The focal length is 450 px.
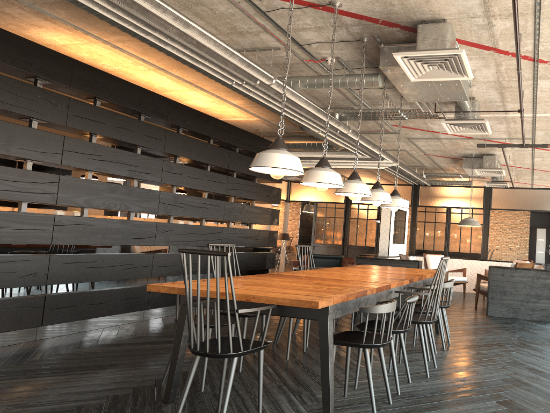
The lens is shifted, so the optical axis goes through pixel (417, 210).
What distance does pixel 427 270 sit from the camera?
231 inches

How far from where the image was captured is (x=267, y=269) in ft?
26.0

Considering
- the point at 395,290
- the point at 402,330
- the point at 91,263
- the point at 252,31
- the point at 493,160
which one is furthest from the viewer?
the point at 493,160

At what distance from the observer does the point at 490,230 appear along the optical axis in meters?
16.4

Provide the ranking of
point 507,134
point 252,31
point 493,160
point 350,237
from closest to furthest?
point 252,31, point 507,134, point 493,160, point 350,237

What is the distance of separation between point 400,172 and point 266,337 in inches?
230

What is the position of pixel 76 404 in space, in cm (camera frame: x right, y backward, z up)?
(-214, -281, -121)

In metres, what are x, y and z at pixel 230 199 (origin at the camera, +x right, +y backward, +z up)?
(-2.92, -7.02, 0.18)

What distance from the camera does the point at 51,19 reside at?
4381 mm

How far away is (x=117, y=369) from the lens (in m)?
3.53

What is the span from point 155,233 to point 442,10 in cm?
428

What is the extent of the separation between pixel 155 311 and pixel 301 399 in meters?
3.47

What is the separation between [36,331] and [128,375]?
164 cm

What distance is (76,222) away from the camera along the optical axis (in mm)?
4509

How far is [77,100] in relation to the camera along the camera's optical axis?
446cm

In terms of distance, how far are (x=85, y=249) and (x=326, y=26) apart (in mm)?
3399

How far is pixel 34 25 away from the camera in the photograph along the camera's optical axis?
454 cm

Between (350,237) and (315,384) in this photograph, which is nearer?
(315,384)

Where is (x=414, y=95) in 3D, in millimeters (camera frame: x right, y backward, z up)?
(-26, -5273, 1356)

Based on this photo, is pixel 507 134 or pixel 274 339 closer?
pixel 274 339

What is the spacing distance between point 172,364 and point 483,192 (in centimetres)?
961

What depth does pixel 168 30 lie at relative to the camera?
141 inches

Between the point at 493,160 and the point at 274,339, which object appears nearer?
the point at 274,339
